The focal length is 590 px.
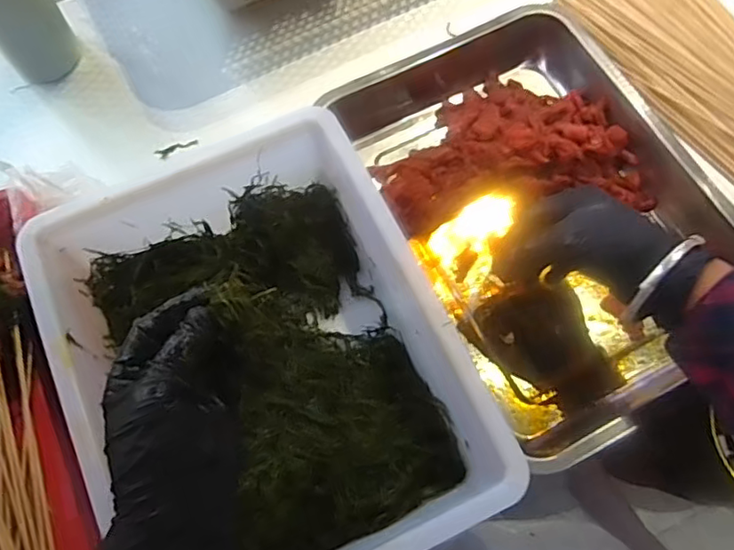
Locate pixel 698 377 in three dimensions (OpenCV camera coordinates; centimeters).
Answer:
(20.5, 6.4, 35.7)

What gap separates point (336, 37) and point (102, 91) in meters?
0.228

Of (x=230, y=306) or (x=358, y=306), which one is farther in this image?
(x=358, y=306)

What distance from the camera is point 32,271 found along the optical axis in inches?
15.86

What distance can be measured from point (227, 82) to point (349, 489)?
0.392 meters

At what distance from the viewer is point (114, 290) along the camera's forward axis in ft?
1.500

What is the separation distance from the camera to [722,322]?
12.97 inches

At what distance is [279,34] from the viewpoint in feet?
1.933

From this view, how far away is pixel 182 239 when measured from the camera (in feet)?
1.562

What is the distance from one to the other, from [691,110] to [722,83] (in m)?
0.040

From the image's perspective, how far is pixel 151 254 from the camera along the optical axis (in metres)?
0.471

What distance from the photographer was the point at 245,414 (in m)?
0.427

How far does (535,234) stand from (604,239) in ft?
0.160

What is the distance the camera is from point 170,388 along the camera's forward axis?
29.5cm

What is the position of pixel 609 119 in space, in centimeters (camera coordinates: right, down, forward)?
(21.0, -13.4, 51.6)

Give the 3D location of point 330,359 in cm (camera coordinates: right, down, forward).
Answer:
(-2.9, 6.6, 45.2)

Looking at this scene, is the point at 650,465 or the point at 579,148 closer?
the point at 579,148

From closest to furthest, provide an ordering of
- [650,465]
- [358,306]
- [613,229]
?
[613,229]
[358,306]
[650,465]

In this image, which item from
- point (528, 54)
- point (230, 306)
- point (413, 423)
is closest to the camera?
point (230, 306)

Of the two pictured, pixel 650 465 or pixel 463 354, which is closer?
pixel 463 354

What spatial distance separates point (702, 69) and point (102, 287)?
1.829 ft

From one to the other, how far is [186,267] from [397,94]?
25.5cm

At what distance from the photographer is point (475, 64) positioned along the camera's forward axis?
0.562 meters
